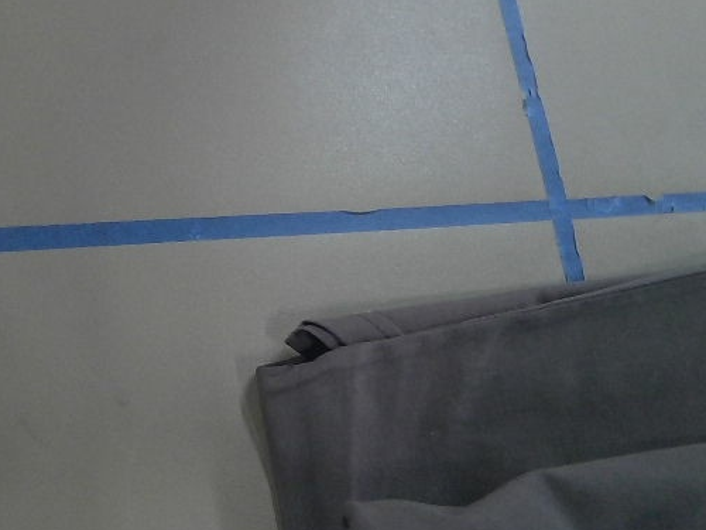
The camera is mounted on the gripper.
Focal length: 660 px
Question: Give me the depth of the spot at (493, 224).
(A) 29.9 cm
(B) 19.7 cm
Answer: A

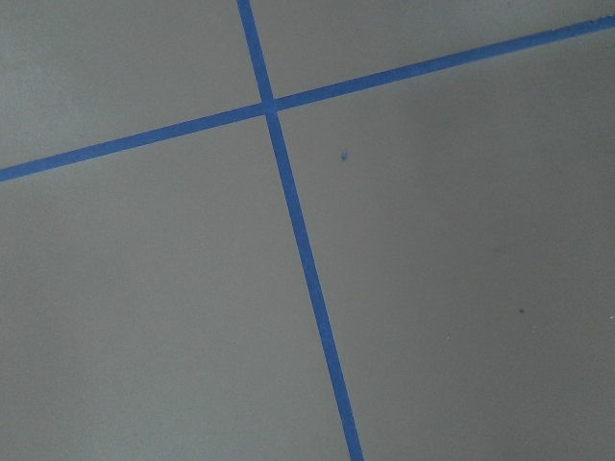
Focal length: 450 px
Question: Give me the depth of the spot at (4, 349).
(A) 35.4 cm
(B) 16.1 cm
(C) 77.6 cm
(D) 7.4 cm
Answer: A

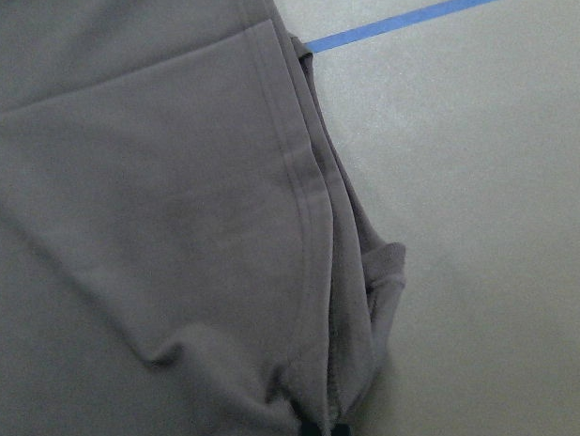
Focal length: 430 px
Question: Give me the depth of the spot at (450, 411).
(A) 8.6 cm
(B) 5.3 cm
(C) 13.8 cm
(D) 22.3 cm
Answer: D

